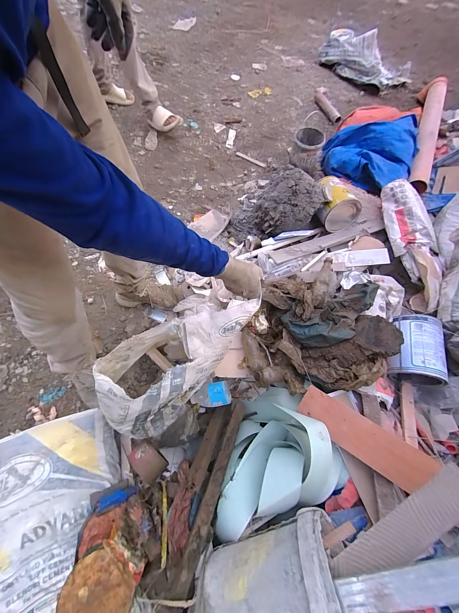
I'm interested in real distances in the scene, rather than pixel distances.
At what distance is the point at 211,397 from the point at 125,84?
1975 mm

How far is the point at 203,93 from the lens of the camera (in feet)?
5.78

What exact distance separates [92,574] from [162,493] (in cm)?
20.5

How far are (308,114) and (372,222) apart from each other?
1122 mm

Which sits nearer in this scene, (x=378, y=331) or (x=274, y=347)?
(x=378, y=331)

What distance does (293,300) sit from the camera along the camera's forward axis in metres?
0.90

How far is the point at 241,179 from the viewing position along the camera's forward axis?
1445 millimetres

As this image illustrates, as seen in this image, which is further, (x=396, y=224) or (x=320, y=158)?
(x=320, y=158)

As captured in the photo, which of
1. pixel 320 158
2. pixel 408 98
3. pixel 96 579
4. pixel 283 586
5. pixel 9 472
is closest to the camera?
pixel 283 586

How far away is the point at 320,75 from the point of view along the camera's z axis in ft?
6.36

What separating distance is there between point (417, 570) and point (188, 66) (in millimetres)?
2813

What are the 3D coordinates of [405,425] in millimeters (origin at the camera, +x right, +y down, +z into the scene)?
(566, 384, 771)

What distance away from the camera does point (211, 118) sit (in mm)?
1657

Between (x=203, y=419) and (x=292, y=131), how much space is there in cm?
190.0

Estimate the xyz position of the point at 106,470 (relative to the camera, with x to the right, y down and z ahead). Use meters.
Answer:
(-0.385, 0.510, 0.740)

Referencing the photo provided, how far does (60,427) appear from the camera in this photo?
0.73 meters

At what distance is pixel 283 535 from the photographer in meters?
0.57

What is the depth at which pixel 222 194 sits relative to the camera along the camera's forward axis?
4.555 ft

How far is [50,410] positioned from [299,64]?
2.94 m

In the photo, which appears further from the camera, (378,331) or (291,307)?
(291,307)

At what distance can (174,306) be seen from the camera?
102.1 centimetres

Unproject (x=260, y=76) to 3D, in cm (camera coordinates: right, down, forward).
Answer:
(23.9, -180.9, 187.3)

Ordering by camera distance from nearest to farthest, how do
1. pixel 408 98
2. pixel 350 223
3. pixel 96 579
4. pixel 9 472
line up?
pixel 96 579, pixel 9 472, pixel 350 223, pixel 408 98
